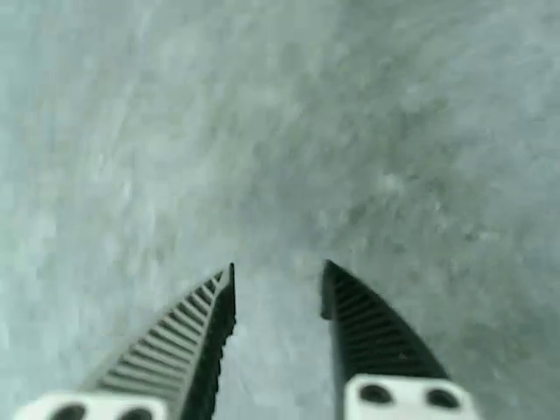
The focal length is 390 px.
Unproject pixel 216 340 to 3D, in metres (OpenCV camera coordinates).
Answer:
(-0.016, 0.033, 0.100)

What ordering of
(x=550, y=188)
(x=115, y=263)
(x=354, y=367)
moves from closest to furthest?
1. (x=354, y=367)
2. (x=550, y=188)
3. (x=115, y=263)

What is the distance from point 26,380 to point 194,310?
112 millimetres

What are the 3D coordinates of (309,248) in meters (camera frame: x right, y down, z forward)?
(0.011, 0.014, 0.144)

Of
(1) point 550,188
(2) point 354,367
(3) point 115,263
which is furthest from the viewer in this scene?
(3) point 115,263

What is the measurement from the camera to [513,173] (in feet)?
0.440

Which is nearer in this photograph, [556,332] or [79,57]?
[556,332]

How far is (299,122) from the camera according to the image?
14.4 cm

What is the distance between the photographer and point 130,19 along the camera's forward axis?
153 millimetres

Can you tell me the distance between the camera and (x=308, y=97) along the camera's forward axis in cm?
14.4

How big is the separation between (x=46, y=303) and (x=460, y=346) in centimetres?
15.9

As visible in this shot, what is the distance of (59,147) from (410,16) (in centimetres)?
14.1

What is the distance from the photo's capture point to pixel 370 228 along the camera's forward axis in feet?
0.462

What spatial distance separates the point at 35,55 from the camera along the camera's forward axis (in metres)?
0.158

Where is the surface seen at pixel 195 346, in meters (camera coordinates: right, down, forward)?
(-0.019, 0.031, 0.090)

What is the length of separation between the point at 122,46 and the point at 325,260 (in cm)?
11.3

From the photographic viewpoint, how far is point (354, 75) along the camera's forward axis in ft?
0.463

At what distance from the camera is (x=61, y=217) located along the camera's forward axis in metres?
0.159

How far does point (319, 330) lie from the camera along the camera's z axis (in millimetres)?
144

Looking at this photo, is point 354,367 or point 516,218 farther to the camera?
point 516,218

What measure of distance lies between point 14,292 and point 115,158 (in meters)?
0.071

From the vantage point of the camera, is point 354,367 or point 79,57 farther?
point 79,57

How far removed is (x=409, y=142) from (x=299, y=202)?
4.4cm
